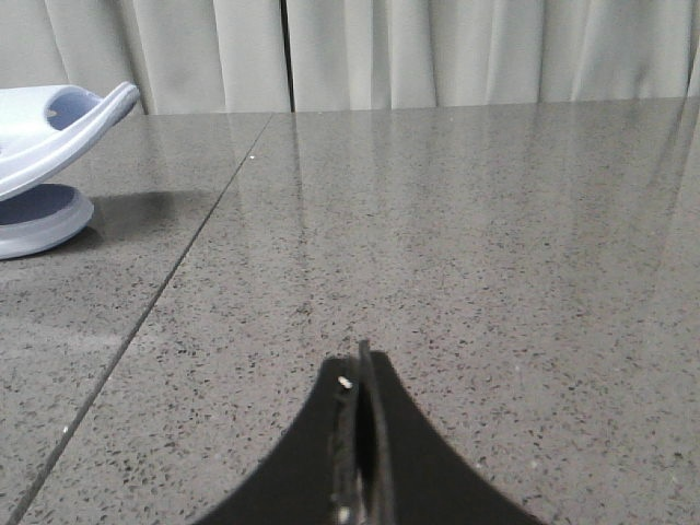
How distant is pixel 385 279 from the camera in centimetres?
31.7

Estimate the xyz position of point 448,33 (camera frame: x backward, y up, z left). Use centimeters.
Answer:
(-69.3, 27.7, -13.1)

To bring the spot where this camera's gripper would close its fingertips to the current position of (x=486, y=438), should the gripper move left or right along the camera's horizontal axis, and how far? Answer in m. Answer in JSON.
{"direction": "right", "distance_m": 0.051}

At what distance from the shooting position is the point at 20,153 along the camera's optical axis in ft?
1.08

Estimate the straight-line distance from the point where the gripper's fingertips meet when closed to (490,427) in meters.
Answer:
0.12

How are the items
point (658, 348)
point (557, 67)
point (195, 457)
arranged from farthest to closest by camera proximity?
1. point (557, 67)
2. point (658, 348)
3. point (195, 457)

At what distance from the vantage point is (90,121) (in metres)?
0.34

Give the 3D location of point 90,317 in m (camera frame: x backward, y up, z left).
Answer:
(-0.293, -0.037, 0.139)

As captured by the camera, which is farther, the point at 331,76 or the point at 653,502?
the point at 331,76

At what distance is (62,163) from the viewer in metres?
0.33

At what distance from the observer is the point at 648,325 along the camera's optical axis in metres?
0.27

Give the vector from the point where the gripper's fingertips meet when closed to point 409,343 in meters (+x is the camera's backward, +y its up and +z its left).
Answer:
(-0.145, -0.014, -0.028)

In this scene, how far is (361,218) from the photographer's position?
398 mm

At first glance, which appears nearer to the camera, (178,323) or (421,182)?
(178,323)

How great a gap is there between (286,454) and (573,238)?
0.32 metres

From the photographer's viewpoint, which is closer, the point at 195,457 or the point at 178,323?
the point at 195,457

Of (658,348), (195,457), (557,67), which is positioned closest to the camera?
(195,457)

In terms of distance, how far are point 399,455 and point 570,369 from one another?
19.1 cm

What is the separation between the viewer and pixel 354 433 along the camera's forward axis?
3.66 inches

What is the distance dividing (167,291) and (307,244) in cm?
9.6

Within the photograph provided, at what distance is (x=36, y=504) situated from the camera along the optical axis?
18.9cm

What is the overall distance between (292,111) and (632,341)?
56.7 centimetres

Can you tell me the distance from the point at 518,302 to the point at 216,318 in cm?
16.3

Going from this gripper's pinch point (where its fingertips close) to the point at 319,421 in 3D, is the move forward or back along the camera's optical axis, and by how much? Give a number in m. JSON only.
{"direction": "back", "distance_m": 0.031}

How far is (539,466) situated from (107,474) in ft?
0.52

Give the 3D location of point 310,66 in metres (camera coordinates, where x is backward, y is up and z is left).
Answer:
(-0.701, 0.239, 0.047)

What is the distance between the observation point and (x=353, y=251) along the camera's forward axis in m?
0.35
